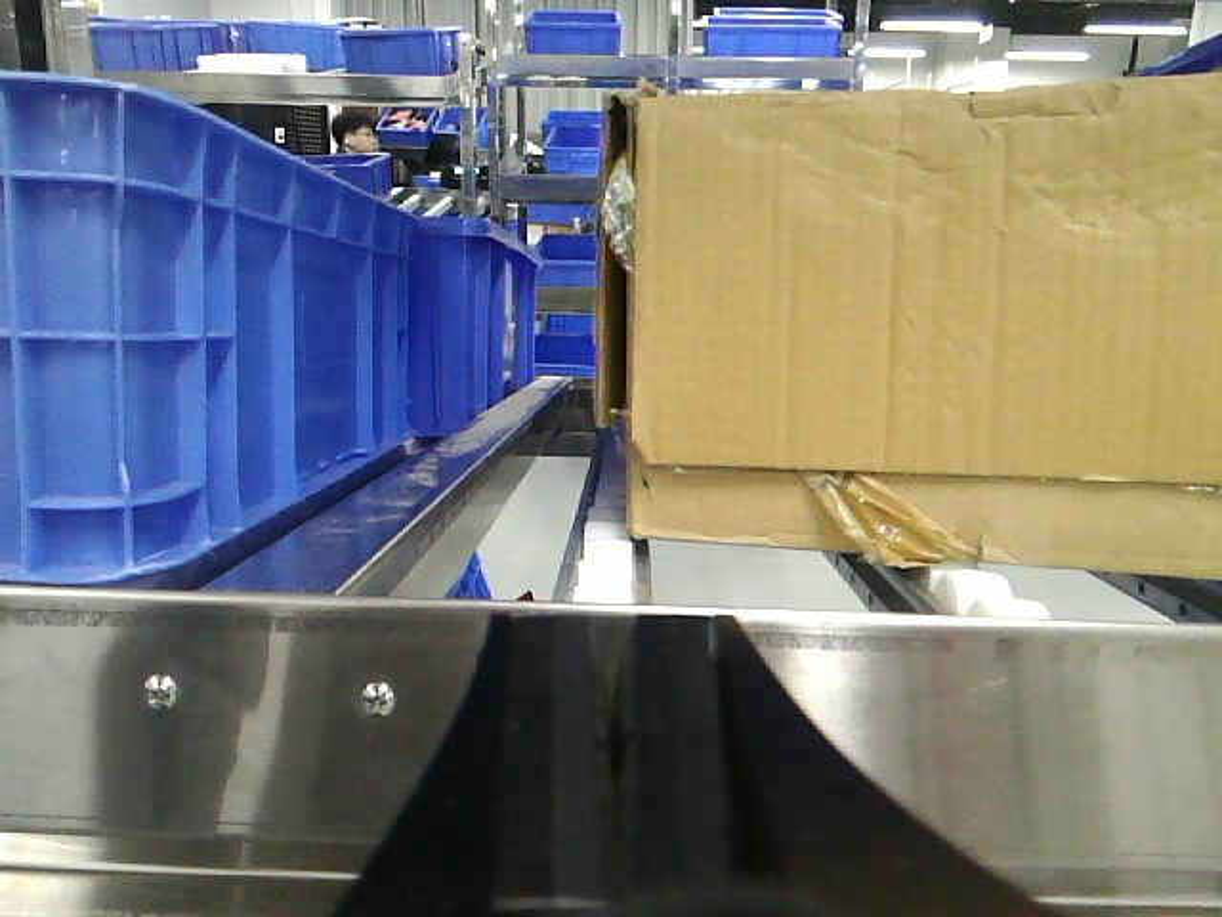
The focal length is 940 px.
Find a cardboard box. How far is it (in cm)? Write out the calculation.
Pixel: (919, 308)
Opposite edges: (908, 92), (908, 530)
Apparent span = 530 - 92 = 438 px
Real span ≈ 17.7 cm
Distance = focal length · real span / apparent span = 940 · 17.7 / 438 = 38.0 cm
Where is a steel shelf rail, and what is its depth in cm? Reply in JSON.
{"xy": [230, 707], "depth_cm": 25.5}
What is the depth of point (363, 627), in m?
0.256
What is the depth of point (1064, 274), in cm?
37.5
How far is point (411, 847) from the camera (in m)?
0.072
